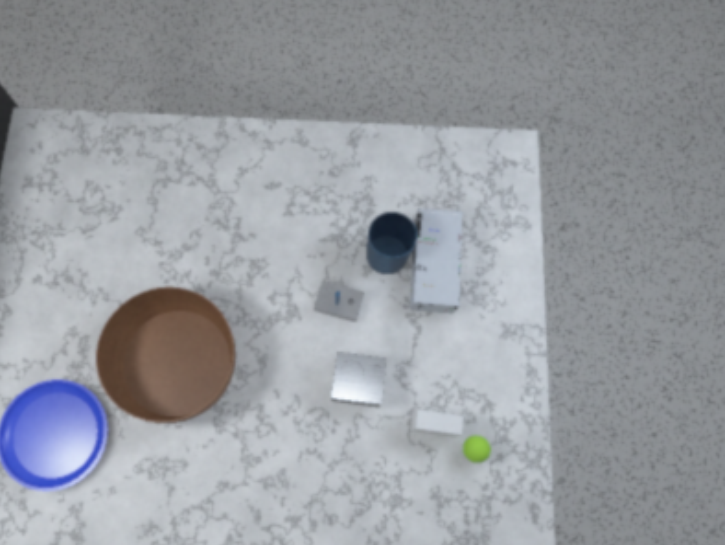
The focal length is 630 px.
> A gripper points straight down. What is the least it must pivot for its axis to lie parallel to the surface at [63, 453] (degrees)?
90°
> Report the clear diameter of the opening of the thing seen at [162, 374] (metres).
0.190 m
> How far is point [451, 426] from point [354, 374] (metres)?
0.155 m
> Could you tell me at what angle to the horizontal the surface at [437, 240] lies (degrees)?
0°
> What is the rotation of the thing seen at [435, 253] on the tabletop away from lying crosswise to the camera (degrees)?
86°
